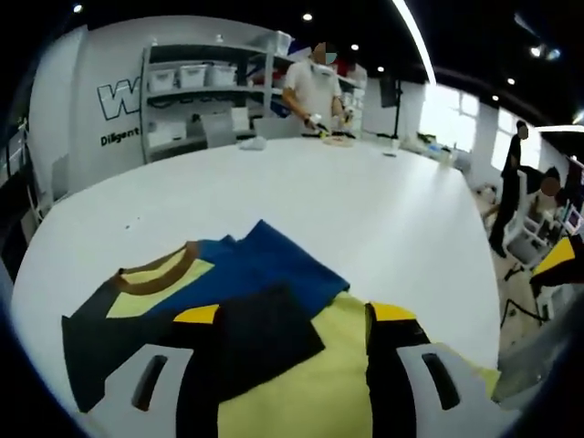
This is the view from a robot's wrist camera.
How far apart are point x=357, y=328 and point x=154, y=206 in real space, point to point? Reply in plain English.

My estimate is 43.6 cm.

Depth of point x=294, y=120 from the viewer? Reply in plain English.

136.2 cm.

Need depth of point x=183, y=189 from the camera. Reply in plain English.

It's roughly 43.1 cm from the lens.

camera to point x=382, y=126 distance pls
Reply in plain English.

It's roughly 440.3 cm from the lens.

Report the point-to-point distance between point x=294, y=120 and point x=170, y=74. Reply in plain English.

approx 139.1 cm

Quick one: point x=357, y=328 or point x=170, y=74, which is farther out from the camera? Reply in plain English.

That would be point x=170, y=74.

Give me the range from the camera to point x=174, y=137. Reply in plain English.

Around 167.3 cm.

